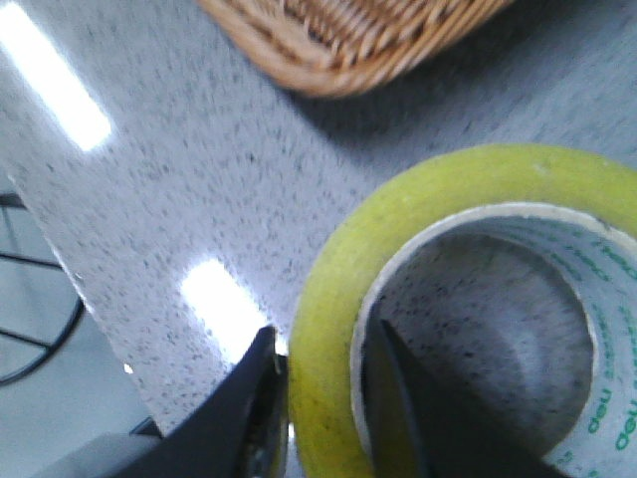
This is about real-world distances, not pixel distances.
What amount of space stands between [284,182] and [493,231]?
0.325 ft

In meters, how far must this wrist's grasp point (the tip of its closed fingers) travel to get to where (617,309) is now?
0.089

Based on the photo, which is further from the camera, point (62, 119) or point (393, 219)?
point (62, 119)

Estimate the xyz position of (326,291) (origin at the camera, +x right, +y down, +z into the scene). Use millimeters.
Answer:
(3, 15, 115)

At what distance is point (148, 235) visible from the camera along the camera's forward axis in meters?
0.222

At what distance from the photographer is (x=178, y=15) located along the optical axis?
0.850 feet

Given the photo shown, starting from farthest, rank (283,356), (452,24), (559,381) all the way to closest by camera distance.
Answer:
(559,381) > (452,24) > (283,356)

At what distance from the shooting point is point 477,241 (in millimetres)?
198

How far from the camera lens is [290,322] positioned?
202 mm

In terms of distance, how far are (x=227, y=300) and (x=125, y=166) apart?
84mm

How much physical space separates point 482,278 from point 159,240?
0.456ft

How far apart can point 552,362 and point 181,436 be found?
0.516ft

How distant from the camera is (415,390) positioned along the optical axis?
0.271 ft

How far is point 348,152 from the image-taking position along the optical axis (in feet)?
0.732

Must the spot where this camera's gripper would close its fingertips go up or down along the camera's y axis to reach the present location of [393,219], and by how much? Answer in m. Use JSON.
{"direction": "up", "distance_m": 0.034}

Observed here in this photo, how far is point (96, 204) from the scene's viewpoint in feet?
0.753

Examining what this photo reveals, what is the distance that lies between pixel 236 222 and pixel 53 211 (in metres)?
0.088

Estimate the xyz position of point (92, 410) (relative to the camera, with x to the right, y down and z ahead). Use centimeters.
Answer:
(-52.7, 43.2, 116.7)

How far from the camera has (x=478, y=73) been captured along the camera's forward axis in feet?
0.749

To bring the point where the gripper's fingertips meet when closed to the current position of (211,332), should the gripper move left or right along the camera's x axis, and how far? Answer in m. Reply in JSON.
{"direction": "left", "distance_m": 0.046}

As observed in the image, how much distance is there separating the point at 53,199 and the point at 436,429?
0.219m

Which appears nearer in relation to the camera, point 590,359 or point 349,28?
point 590,359

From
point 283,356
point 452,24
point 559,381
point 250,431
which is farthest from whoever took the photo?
point 559,381

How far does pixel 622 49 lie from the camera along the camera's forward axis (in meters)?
0.225

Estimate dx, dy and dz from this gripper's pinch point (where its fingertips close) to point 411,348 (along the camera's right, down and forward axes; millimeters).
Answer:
(35, 15, 75)

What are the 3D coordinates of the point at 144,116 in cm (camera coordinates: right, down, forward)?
(-8.4, -5.5, 24.2)
